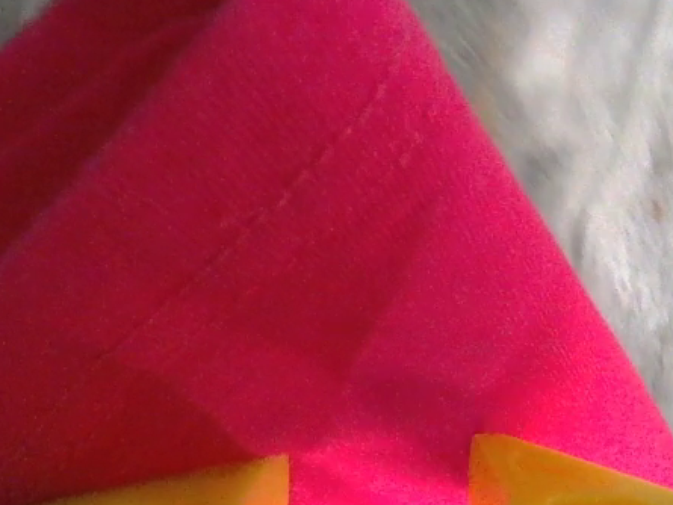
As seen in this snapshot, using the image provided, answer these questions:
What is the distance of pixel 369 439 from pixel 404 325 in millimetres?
21

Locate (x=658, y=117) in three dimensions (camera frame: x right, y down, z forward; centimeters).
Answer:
(6.8, -2.8, 12.1)

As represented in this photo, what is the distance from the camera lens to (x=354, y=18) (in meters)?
0.067

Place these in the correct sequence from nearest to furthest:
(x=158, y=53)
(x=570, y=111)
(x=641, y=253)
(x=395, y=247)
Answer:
(x=158, y=53) → (x=395, y=247) → (x=570, y=111) → (x=641, y=253)

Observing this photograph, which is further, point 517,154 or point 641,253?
point 641,253

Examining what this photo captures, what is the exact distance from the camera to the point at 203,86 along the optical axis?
0.200 ft

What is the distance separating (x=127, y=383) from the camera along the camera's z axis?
68 mm

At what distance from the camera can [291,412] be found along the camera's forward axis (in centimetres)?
8.4

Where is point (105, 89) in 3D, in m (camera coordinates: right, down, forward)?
(-0.022, -0.015, 0.057)

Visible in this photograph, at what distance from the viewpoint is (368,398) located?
0.092 meters

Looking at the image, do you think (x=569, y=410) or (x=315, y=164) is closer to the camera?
(x=315, y=164)

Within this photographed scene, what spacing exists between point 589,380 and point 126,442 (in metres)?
0.086

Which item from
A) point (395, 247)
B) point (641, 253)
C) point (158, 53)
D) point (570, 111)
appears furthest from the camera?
point (641, 253)

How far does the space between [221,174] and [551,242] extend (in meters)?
0.062

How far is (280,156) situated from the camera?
68mm

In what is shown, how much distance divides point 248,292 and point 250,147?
0.059 feet

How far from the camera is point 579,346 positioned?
110mm

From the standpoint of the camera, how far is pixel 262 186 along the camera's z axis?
0.224 ft

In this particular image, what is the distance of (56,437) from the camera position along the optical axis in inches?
2.57

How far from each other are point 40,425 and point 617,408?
0.109m

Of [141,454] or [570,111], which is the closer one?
[141,454]

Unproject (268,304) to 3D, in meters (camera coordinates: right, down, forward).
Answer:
(-0.008, 0.007, 0.075)

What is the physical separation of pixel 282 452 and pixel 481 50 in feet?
0.214
